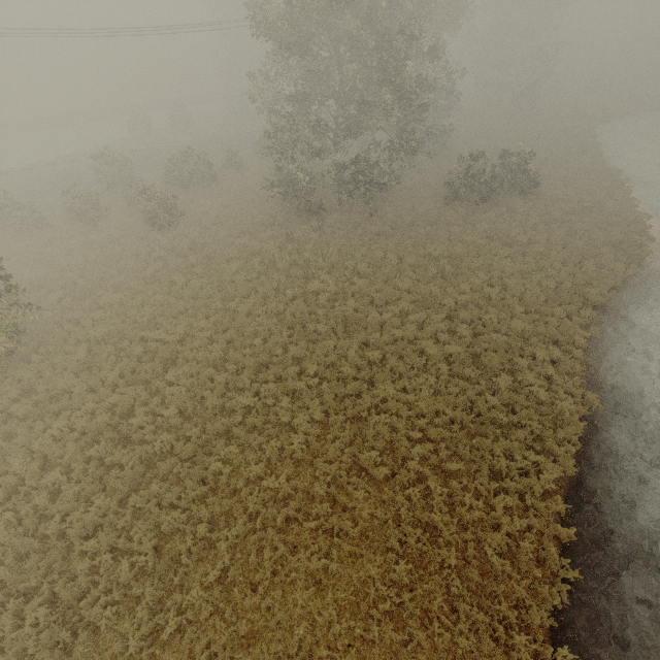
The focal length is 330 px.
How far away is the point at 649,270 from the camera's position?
18453 millimetres

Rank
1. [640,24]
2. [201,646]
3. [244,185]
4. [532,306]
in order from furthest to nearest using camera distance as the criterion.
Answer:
[640,24], [244,185], [532,306], [201,646]

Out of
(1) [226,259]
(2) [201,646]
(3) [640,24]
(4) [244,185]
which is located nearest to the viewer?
(2) [201,646]

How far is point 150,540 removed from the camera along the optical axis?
9555mm

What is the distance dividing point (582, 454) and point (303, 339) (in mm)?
11212

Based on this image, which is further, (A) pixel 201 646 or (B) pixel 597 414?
(B) pixel 597 414

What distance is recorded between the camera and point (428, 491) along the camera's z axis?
10352 mm

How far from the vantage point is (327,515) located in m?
10.0

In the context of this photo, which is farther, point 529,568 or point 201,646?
point 529,568

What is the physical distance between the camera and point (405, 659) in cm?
770

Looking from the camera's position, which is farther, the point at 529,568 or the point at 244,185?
the point at 244,185

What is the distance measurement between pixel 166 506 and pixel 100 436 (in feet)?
12.4

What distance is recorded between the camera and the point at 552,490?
10250 millimetres

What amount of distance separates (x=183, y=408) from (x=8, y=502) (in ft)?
17.8

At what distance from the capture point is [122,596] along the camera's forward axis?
28.6ft

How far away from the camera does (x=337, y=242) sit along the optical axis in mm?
21109

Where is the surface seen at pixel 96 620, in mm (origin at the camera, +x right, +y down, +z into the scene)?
(-5784, 7189, 8172)

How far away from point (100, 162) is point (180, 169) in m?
6.09

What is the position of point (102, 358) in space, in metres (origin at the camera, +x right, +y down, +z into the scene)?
(-10.09, 1.26, 14.64)

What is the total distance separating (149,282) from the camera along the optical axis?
19.1 meters
